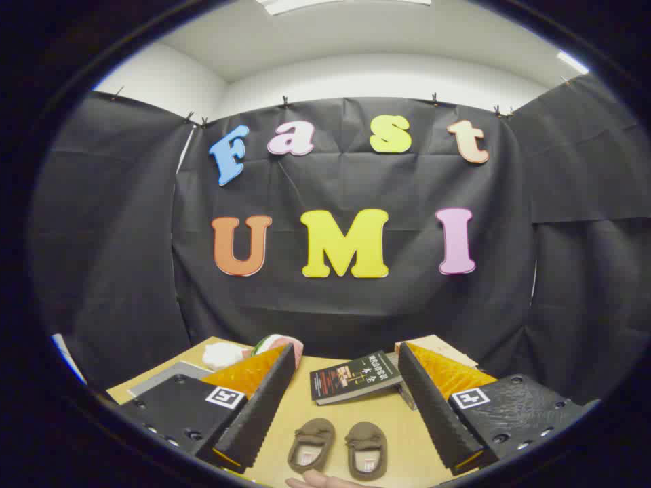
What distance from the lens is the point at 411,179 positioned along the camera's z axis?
85.6 cm

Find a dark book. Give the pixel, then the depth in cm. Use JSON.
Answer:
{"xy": [355, 376], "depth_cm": 51.5}

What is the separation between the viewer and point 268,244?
0.96 meters

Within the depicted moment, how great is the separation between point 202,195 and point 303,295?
0.82m

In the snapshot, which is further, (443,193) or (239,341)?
(239,341)

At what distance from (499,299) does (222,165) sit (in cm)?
157.9

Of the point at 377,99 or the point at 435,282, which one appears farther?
the point at 377,99

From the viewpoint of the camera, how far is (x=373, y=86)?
0.95 meters

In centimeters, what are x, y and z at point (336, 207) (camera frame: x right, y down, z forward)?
(4.5, -17.7, 90.2)

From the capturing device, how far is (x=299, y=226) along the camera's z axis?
3.065ft

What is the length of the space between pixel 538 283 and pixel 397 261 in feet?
2.46

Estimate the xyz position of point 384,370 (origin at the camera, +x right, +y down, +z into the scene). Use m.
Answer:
(0.149, 0.402, 0.492)

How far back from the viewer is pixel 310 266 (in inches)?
35.81

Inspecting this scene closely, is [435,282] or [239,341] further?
[239,341]

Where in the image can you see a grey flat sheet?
(187,370)

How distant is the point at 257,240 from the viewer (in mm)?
967

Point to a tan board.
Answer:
(440, 349)

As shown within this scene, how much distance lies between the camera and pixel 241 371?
0.10 m

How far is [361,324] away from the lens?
32.74 inches

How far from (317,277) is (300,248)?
15.8 centimetres
